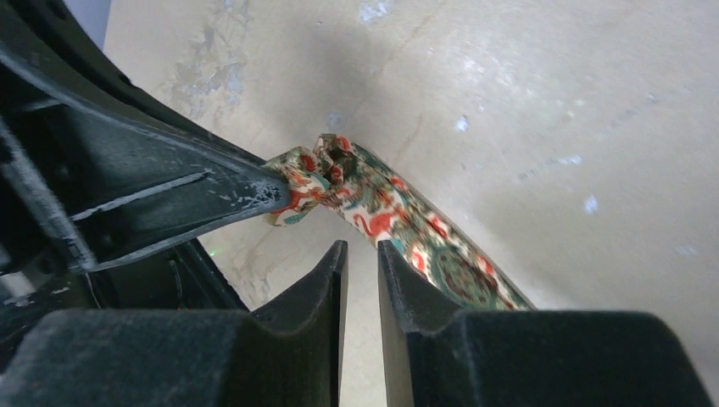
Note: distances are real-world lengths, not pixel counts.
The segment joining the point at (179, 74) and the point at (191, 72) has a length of 2.0 cm.
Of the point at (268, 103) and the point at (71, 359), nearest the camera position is the point at (71, 359).
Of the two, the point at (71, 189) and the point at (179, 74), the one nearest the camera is the point at (71, 189).
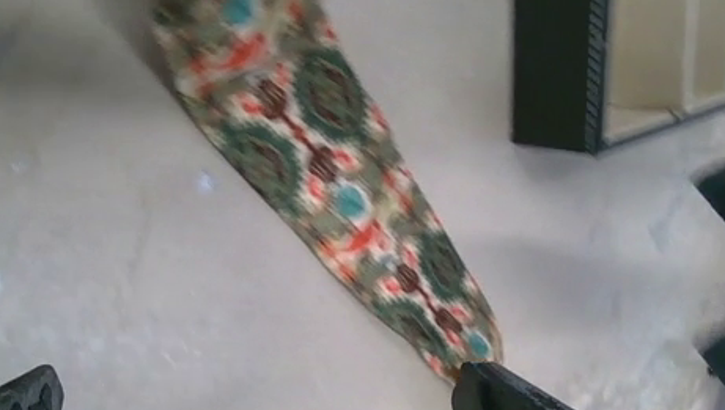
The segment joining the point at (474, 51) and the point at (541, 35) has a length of 3.0 cm.
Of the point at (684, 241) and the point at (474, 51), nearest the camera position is the point at (474, 51).
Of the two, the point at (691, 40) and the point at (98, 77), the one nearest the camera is the point at (98, 77).
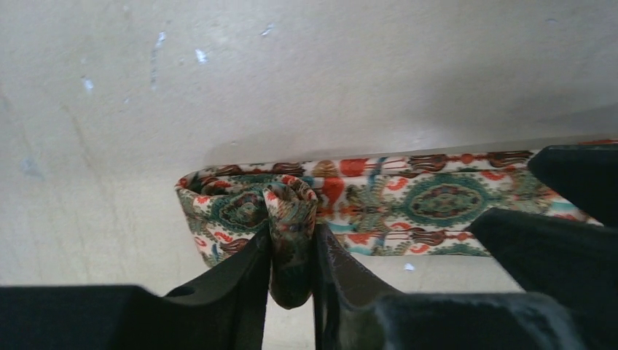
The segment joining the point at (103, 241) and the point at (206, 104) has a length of 14.2 cm.
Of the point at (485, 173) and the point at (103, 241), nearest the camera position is the point at (485, 173).
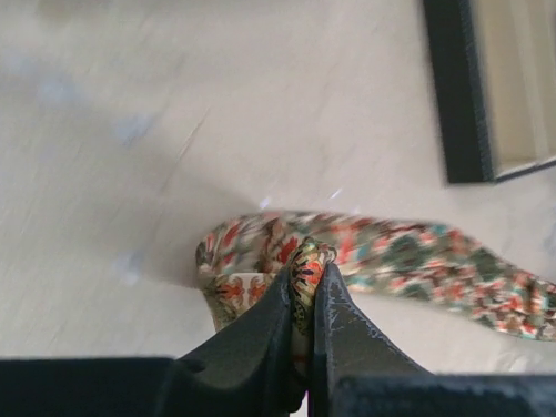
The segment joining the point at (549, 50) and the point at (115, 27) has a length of 34.2 cm.
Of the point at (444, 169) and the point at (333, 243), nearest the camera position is the point at (333, 243).
